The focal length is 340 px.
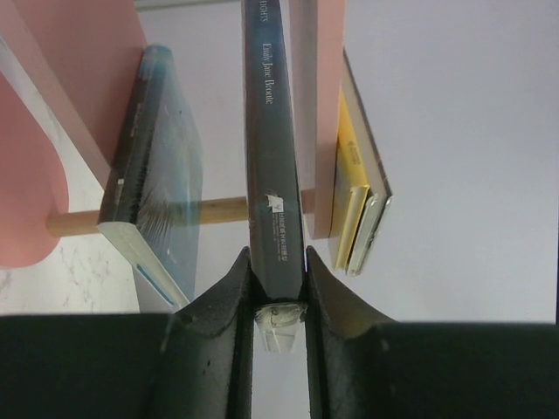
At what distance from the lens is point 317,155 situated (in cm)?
25.8

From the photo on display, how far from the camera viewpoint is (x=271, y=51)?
0.151 meters

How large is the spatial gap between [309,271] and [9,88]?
43.7 cm

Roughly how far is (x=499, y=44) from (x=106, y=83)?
0.742m

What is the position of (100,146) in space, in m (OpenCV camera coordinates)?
(-0.129, -0.045, 0.237)

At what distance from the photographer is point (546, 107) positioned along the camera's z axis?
0.700m

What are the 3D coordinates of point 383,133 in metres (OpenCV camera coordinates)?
(0.200, -0.159, 0.695)

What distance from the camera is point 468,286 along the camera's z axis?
2.505ft

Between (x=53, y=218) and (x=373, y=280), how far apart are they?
604 mm

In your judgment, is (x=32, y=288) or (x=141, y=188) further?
(x=32, y=288)

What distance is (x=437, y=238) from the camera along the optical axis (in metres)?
0.740

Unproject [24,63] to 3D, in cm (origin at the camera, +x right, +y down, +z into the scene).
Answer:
(-14.3, -8.1, 18.6)

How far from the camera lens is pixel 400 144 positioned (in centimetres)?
70.1

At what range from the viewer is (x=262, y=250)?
0.377ft

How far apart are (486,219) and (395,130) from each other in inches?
11.11

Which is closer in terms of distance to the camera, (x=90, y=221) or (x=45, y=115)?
(x=90, y=221)

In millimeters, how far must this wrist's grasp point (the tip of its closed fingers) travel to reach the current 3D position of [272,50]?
91

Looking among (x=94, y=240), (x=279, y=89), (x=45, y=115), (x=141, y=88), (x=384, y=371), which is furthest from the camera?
(x=94, y=240)

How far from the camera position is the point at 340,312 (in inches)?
3.16

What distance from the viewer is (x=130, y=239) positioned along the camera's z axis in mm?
229

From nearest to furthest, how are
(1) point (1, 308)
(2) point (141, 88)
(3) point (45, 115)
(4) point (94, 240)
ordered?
(2) point (141, 88), (1) point (1, 308), (3) point (45, 115), (4) point (94, 240)

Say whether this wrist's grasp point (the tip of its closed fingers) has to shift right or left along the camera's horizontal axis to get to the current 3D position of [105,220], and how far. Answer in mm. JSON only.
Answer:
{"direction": "left", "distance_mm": 113}

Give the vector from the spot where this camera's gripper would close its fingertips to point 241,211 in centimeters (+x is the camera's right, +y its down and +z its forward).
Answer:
(-5.1, -1.8, 26.8)

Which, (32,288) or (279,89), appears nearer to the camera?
(279,89)

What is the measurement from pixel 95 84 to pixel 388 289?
2.261 feet

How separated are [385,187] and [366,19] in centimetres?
54.7

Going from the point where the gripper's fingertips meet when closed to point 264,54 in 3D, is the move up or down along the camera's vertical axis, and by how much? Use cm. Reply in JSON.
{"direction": "up", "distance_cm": 8.8}
